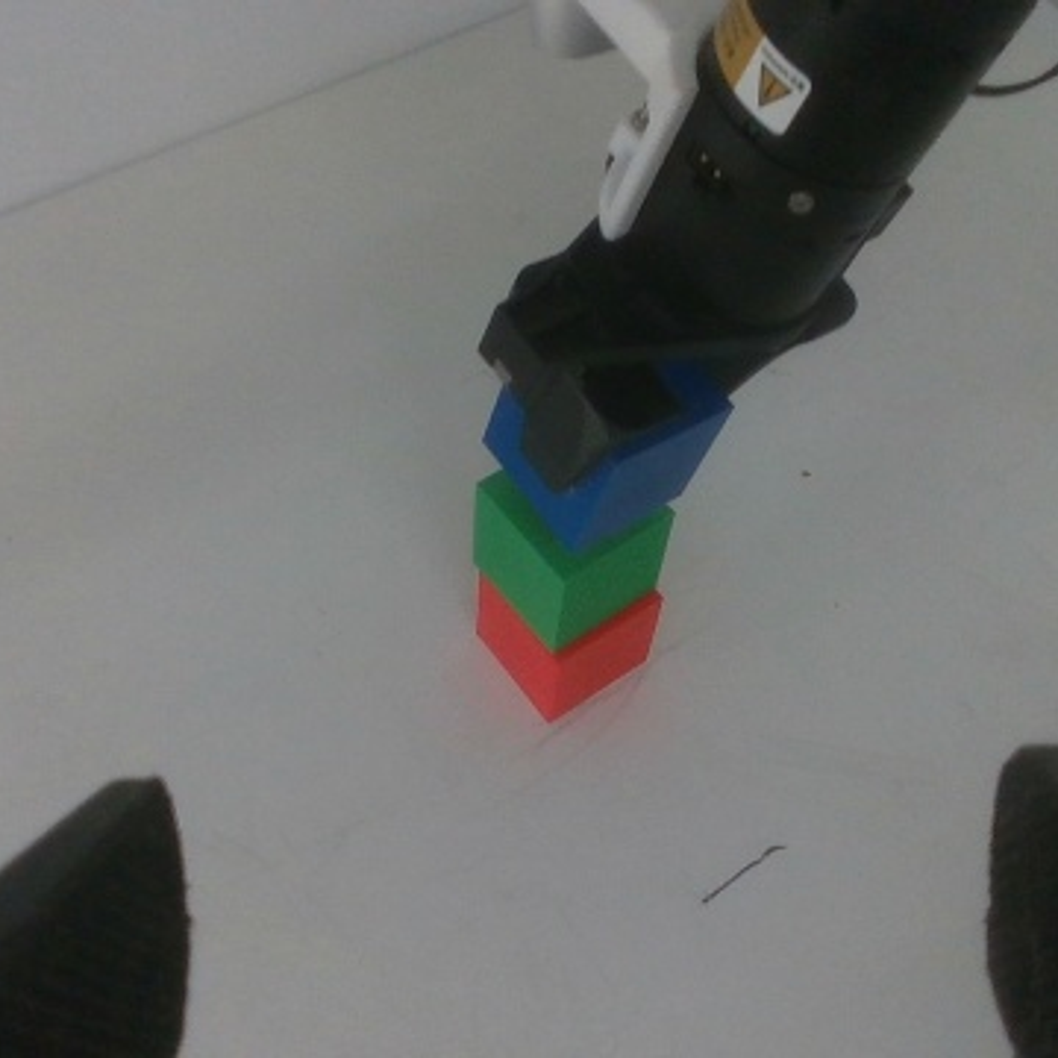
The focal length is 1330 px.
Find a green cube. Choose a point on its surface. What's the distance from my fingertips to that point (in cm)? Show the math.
Where the fingertips would meet: pixel (608, 855), depth ≈ 11.9 cm
Green cube: pixel (568, 589), depth ≈ 44.8 cm
Forward = object depth - fingertip depth = 44.8 - 11.9 = 32.9 cm
Right of the fingertips ≈ -0.3 cm
Down from the fingertips ≈ -1.0 cm
Total distance = √(forward² + right² + down²) = √(32.9² + (-0.3)² + (-1.0)²) = 32.9 cm
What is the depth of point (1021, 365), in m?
0.65
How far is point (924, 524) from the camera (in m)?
0.59
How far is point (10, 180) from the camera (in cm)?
63.8
